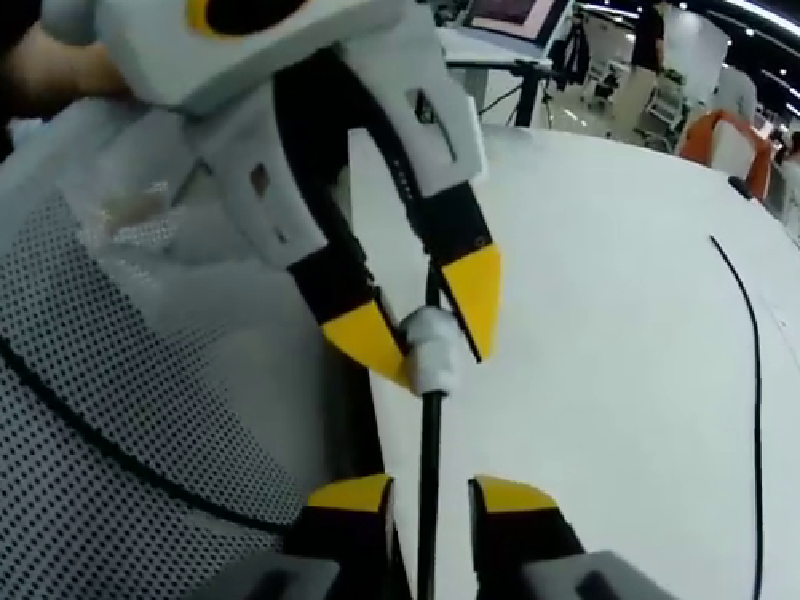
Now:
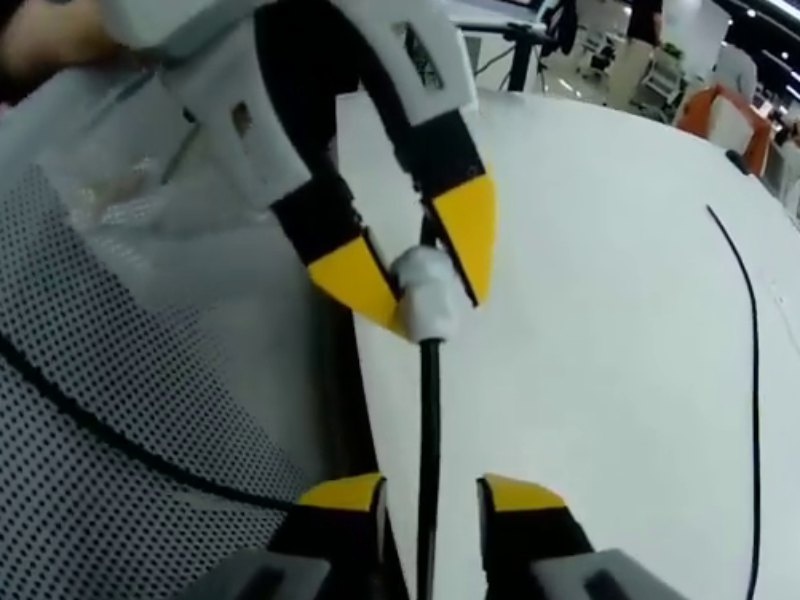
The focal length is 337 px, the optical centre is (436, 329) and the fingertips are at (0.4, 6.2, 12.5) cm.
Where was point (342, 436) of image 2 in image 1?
[347, 460]
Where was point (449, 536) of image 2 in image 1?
[445, 552]
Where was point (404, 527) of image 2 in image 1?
[408, 542]
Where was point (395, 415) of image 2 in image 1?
[399, 444]
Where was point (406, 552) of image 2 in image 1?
[407, 566]
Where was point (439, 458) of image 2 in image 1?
[437, 486]
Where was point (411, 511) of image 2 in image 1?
[412, 528]
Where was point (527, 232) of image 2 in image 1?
[534, 269]
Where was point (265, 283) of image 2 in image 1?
[274, 312]
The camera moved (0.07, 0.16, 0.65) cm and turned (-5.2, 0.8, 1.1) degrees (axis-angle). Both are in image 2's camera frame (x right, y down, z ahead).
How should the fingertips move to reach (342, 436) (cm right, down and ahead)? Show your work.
In image 1: (347, 460)
Lens distortion: small
Corrected for the turn = (347, 460) rotated by (5.2, -0.8, -1.1) degrees = (347, 428)
Parallax in y = 428 - 436 = -8 px, too small to triangulate
Depth ≈ 19.7 cm
Right of the camera ≈ -5.8 cm
Down from the camera ≈ 6.6 cm
From the fingertips = (right, down, depth) - fingertips = (-5.8, 6.6, 19.7) - (0.4, 6.2, 12.5) = (-6.2, 0.4, 7.2) cm
Between the fingers? no
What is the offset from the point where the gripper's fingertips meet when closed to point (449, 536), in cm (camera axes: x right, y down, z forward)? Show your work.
In image 1: (445, 552)
Lens distortion: too large to triangulate
Depth ≈ 16.4 cm
Right of the camera ≈ 0.7 cm
Down from the camera ≈ 11.7 cm
From the fingertips = (right, down, depth) - fingertips = (0.7, 11.7, 16.4) - (0.4, 6.2, 12.5) = (0.3, 5.5, 3.9) cm
Between the fingers? no
